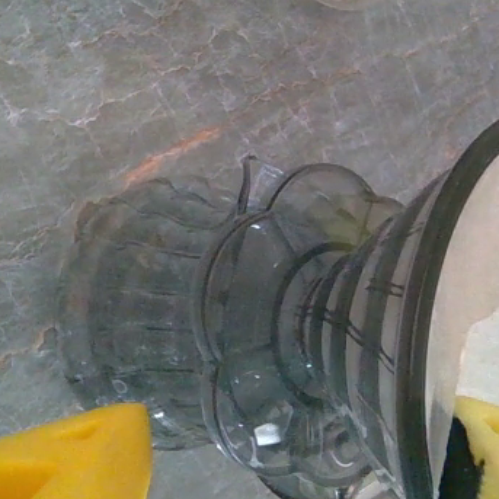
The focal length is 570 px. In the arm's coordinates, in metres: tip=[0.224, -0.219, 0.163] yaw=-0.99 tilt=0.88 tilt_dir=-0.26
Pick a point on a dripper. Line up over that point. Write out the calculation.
Dripper: pixel (362, 333)
Going straight down, the gripper lands at: (17, 342)
Error right in the image ≈ 0.017 m
Error up in the image ≈ 0.014 m
Image right, in the arm's axes = (cos(yaw), sin(yaw)) = (cos(-0.99), sin(-0.99)) = (0.549, -0.836)
Image up, in the arm's axes = (-sin(yaw), cos(yaw)) = (0.836, 0.549)
Move = error right · image right + error up · image up = 0.017 · (0.549, -0.836) + 0.014 · (0.836, 0.549) = (0.021, -0.007) m
Goal = tip + move = (0.224, -0.219) + (0.021, -0.007) = (0.245, -0.226) m
Distance to move = √(0.021² + (-0.007)²) = 0.022 m
Lined up already (within 0.02 m)? 0.022 ≥ 0.02, so no
